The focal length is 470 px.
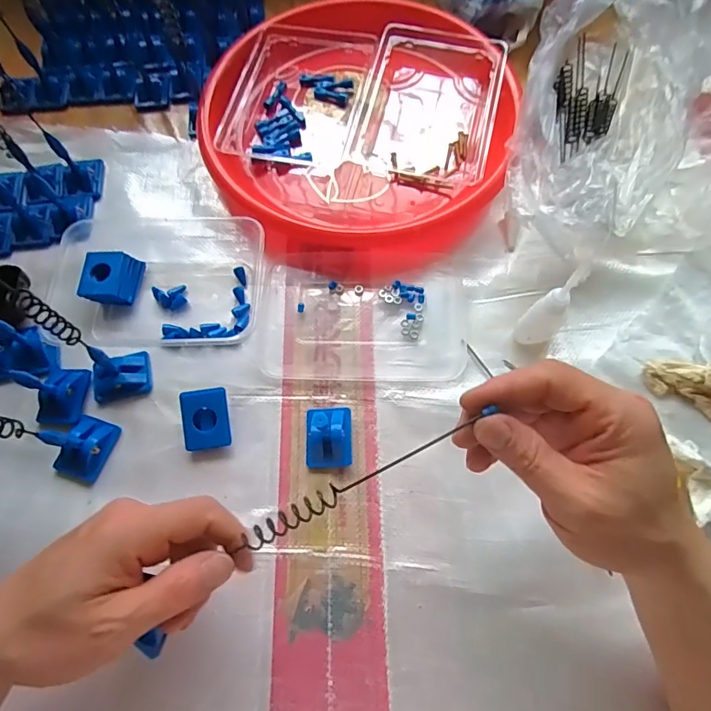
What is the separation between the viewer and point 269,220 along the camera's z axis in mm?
431

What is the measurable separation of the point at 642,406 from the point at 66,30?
2.170 ft

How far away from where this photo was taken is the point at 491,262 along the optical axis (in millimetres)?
415

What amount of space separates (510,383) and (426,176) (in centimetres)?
28.5

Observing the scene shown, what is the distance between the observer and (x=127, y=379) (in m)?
0.368

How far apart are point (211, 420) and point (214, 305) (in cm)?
10.7

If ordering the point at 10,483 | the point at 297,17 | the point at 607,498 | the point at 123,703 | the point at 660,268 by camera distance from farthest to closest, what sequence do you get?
the point at 297,17 > the point at 660,268 > the point at 10,483 > the point at 123,703 > the point at 607,498

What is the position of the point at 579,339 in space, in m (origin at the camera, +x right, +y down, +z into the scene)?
(0.184, -0.014, 0.385)

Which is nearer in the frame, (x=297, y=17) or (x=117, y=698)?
(x=117, y=698)

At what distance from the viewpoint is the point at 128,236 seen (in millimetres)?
441

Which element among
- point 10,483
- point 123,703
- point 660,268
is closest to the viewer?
point 123,703

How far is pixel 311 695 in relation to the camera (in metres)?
0.295

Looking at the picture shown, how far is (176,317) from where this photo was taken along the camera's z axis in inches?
15.81

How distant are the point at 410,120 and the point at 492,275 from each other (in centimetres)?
22.7

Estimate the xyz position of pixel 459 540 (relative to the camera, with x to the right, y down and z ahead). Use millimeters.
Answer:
(73, 131, 331)

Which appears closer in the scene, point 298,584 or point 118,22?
point 298,584

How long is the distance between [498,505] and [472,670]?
10.5 cm

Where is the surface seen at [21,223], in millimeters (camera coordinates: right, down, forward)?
(-309, -122, 433)

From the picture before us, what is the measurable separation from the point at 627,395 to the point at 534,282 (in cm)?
21.1

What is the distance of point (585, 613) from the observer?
30.6 cm

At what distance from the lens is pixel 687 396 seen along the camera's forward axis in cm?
35.6

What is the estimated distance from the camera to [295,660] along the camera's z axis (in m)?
0.303
